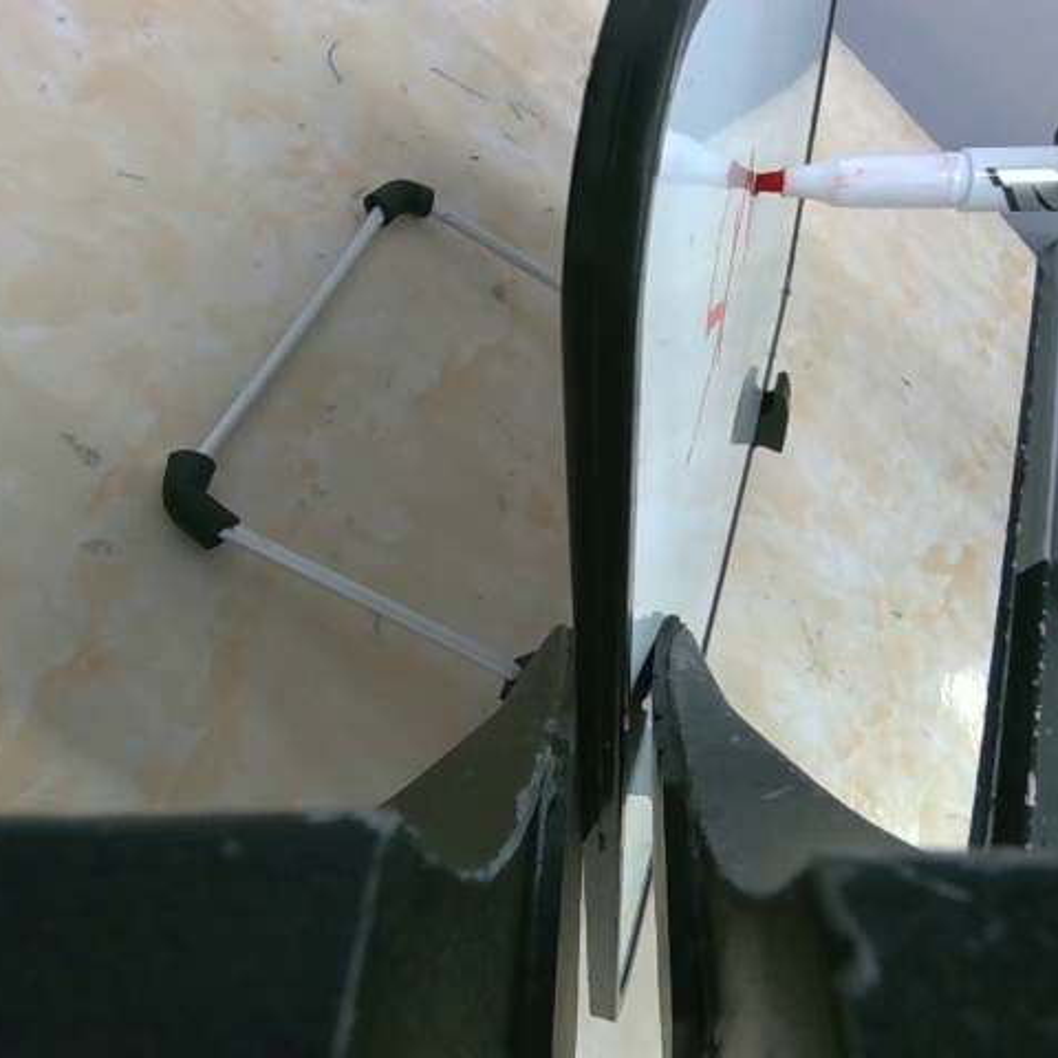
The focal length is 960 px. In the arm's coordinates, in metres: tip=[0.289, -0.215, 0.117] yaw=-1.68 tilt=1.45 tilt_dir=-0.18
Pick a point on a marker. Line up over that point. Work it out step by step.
Marker: at (988, 177)
Spot straight below the gripper: (379, 819)
Offset right in the picture ~ 0.029 m
Offset up in the picture ~ 0.063 m
Picture right, in the arm's axes = (cos(yaw), sin(yaw)) = (cos(-1.68), sin(-1.68)) = (-0.109, -0.994)
Picture up, in the arm's axes = (-sin(yaw), cos(yaw)) = (0.994, -0.109)
Move = offset right * picture right + offset up * picture up = 0.029 * (-0.109, -0.994) + 0.063 * (0.994, -0.109) = (0.059, -0.036) m
New position = tip + move = (0.289, -0.215) + (0.059, -0.036) = (0.348, -0.251) m
Distance to move = sqrt(0.059**2 + (-0.036)**2) = 0.069 m
Lined up already (within 0.02 m)? 0.069 >= 0.02, so no
